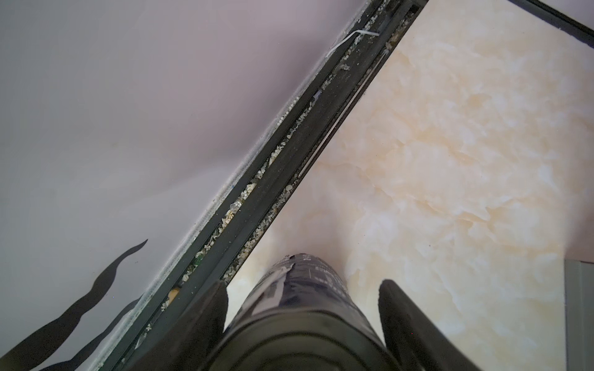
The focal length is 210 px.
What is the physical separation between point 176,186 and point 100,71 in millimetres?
95

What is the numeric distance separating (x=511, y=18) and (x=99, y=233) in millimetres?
388

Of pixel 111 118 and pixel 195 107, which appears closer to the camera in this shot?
pixel 111 118

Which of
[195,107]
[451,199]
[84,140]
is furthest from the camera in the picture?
[451,199]

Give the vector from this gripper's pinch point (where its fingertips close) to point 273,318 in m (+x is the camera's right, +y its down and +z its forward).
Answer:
(-0.008, -0.009, -0.029)

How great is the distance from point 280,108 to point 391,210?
15.4 centimetres

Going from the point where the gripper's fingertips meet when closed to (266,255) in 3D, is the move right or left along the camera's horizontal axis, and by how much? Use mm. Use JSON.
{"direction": "left", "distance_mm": 27}

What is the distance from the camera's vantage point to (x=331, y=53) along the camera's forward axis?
0.837 feet

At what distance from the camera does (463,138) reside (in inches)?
7.34

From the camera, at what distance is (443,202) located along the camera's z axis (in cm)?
17.7

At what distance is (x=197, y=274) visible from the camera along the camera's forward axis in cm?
21.4

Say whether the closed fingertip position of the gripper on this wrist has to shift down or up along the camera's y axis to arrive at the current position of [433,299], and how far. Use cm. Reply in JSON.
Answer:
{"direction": "down", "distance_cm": 4.0}

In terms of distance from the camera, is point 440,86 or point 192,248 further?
point 192,248

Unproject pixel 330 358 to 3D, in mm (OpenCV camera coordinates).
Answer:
(9, 52, 63)

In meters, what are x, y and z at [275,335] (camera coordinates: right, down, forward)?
(-0.008, 0.046, 0.064)

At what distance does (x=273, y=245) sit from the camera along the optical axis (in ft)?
0.566

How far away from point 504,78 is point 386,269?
0.201 metres

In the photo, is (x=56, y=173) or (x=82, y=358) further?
(x=82, y=358)

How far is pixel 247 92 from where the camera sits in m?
0.165

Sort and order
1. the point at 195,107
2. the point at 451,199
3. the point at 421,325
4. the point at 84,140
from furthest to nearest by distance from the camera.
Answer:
the point at 451,199, the point at 195,107, the point at 84,140, the point at 421,325

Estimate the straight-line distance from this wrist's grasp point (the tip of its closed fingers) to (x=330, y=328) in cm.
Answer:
3.2

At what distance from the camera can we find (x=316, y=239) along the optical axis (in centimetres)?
17.3

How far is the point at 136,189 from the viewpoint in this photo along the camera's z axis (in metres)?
0.128

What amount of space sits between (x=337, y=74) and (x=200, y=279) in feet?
0.857

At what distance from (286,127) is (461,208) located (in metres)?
0.185

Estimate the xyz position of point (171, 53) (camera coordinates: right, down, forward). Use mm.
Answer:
(-60, -54, 97)

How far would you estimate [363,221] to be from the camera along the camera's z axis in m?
0.175
